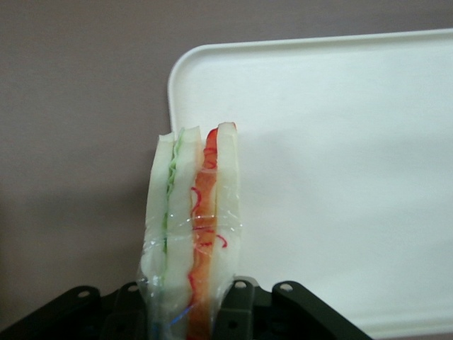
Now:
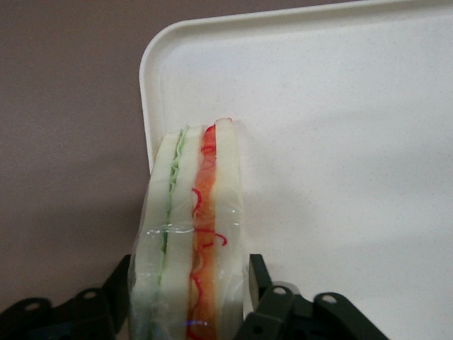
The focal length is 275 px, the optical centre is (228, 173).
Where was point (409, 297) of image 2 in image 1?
[371, 261]
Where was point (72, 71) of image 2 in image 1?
[109, 80]
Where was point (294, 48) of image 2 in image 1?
[291, 69]
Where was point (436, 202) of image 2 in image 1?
[393, 190]
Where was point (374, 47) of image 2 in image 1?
[352, 71]
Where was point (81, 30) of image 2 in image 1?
[117, 46]
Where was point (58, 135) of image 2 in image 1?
[97, 134]
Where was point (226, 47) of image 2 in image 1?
[238, 66]
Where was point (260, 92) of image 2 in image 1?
[264, 103]
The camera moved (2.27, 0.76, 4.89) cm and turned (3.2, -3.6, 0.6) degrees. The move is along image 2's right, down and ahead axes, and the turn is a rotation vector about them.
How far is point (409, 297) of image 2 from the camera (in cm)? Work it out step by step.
Match in image 1: (371, 261)
Lens distortion: small
Corrected for the turn = (371, 261) rotated by (-3.2, 3.6, -0.6) degrees = (398, 280)
Parallax in y = 280 - 297 = -17 px
Pixels from centre = 280 - 173 = 107 px
Depth = (focal length · move down - pixels from centre · move ahead) / parallax = (275 · 0.76 - 107 · 4.89) / (-17) = (209 - 523.23) / (-17) = -314.23 / (-17) = 18.5 cm
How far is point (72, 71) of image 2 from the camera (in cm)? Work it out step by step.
Match in image 1: (109, 80)
Lens distortion: small
Corrected for the turn = (109, 80) rotated by (-3.2, 3.6, -0.6) degrees = (130, 100)
Parallax in x = 130 - 72 = 58 px
Pixels from centre = 130 - 228 = -98 px
Depth = (focal length · move right - pixels from centre · move ahead) / parallax = (275 · 2.27 - (-98) · 4.89) / 58 = (624.25 - (-479.22)) / 58 = 1103.47 / 58 = 19.0 cm
